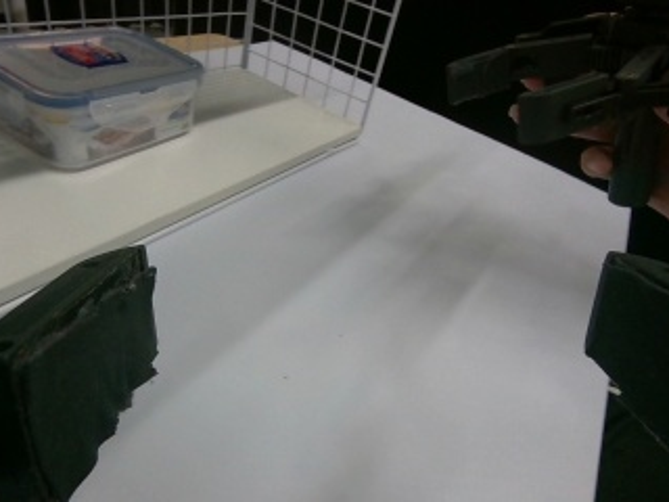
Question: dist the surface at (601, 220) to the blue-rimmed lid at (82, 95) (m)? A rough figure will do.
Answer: My estimate is 0.45 m.

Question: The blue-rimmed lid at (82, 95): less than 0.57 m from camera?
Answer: yes

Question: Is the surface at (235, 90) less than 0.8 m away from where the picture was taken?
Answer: yes

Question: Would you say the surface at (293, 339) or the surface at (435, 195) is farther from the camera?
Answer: The surface at (435, 195) is the more distant one.

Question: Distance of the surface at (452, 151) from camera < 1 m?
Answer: yes

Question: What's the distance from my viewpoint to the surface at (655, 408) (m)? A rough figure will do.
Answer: The camera is 0.08 m from the surface at (655, 408).

